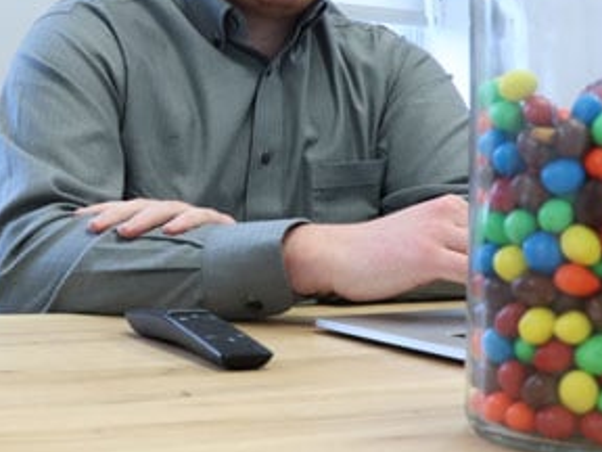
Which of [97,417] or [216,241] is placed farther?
[216,241]

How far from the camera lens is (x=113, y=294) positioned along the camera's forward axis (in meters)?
1.00

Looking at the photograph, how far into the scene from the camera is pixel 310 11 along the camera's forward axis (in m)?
1.64

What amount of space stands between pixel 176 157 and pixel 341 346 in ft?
2.42

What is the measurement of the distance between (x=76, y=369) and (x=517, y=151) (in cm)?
31

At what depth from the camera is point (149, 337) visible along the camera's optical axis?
80cm

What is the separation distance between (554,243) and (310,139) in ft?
3.54

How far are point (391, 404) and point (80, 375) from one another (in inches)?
7.3

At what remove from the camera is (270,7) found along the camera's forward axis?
5.28ft

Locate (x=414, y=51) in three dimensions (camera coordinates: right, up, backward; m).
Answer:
(0.18, 0.28, -1.76)

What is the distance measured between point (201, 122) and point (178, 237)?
48cm

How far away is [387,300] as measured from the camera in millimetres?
1133

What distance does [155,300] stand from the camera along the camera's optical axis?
1010 mm

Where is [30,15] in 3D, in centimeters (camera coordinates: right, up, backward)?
(-50, 39, -197)

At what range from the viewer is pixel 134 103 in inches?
57.8

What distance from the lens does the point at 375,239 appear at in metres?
1.06

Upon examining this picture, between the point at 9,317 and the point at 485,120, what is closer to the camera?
the point at 485,120

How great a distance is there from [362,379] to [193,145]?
88cm

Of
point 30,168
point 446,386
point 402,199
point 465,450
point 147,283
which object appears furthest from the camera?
point 402,199

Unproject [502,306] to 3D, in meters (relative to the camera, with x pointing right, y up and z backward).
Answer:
(0.09, -0.04, -0.53)

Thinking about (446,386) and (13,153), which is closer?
(446,386)

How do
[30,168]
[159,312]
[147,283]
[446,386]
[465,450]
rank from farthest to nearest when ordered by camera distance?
[30,168] → [147,283] → [159,312] → [446,386] → [465,450]

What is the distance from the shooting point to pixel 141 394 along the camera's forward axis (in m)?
0.60
